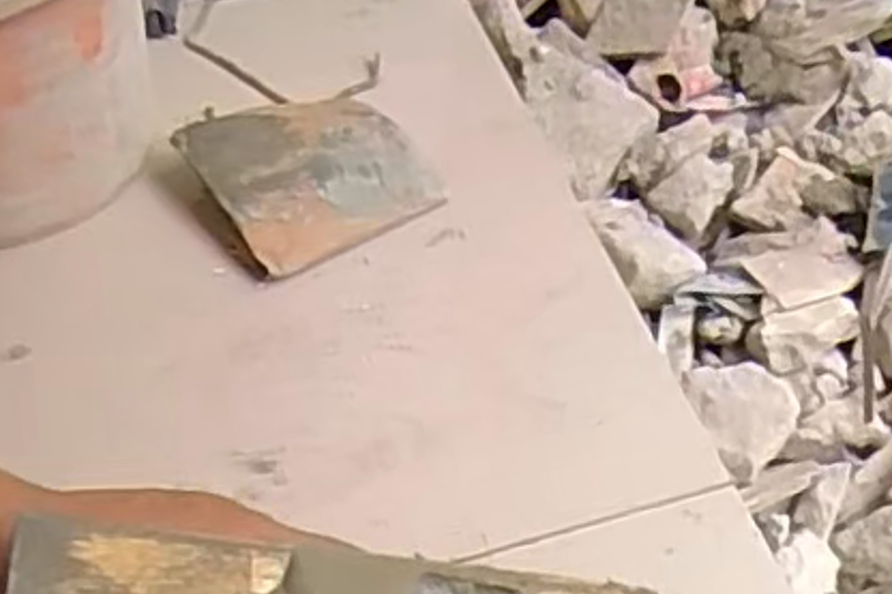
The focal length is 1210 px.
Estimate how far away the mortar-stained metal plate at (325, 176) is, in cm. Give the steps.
Edge pixels: (218, 208), (397, 123)
Real size ≈ 13.3 cm
Apparent size = √((397 - 218)² + (208 - 123)²) = 198 px
Distance from the camera = focal length · real size / apparent size = 1210 · 13.3 / 198 = 81.3 cm
